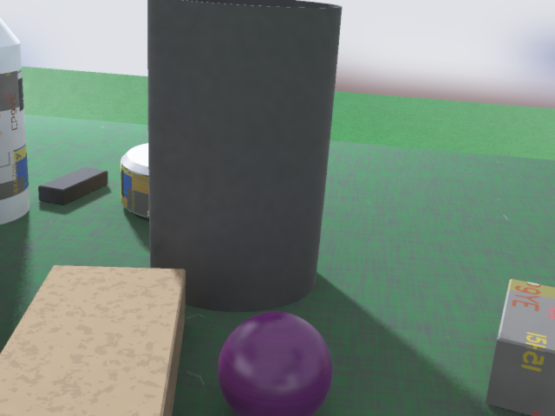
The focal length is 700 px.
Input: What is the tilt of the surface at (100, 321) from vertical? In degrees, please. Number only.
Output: 90
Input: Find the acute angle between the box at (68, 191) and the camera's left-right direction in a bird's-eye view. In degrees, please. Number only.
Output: 71
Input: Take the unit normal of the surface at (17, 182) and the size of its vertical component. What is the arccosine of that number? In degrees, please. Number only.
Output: 90
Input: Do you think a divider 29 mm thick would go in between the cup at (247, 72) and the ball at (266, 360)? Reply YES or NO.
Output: YES
